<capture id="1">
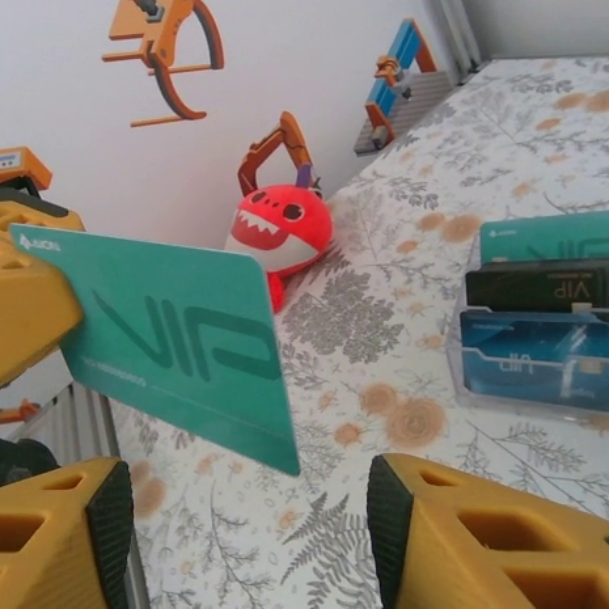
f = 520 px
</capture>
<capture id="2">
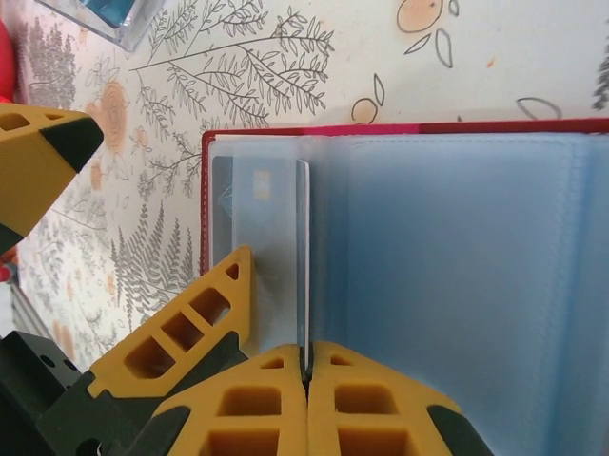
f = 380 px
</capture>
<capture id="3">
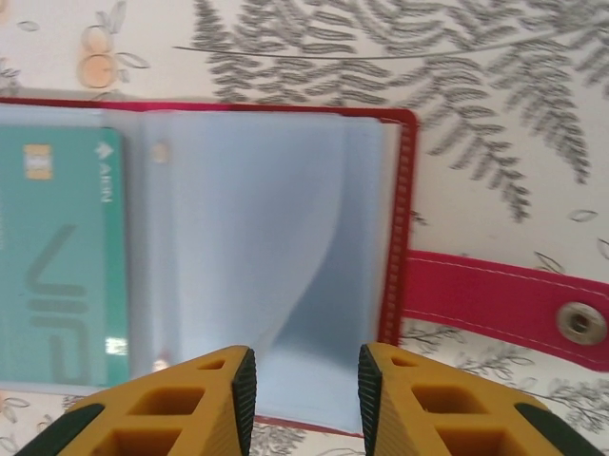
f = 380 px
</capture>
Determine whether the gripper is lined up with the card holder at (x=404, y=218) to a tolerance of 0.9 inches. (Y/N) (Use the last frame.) N
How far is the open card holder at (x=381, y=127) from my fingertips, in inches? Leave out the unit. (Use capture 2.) 2.7
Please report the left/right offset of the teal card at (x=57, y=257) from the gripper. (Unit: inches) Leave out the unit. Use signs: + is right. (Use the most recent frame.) -3.2
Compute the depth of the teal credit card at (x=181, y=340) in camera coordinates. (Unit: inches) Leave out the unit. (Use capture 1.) 4.6
